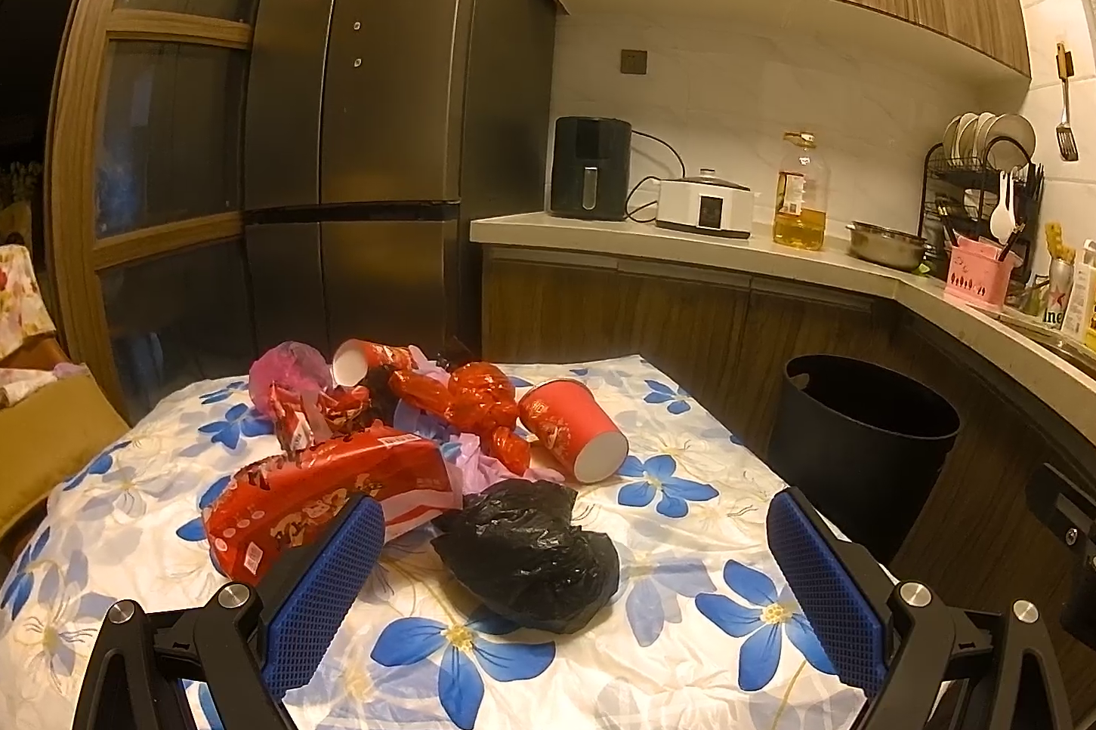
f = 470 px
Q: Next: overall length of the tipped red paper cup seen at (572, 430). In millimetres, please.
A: My estimate is 101 millimetres.
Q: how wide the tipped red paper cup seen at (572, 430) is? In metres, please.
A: Somewhere near 0.059 metres.
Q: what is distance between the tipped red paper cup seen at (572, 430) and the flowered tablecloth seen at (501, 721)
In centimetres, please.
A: I'd say 22.8 centimetres.
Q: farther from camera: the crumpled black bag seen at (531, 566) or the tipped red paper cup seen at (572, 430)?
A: The tipped red paper cup is more distant.
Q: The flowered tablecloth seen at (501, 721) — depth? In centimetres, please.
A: That's 19.0 centimetres.
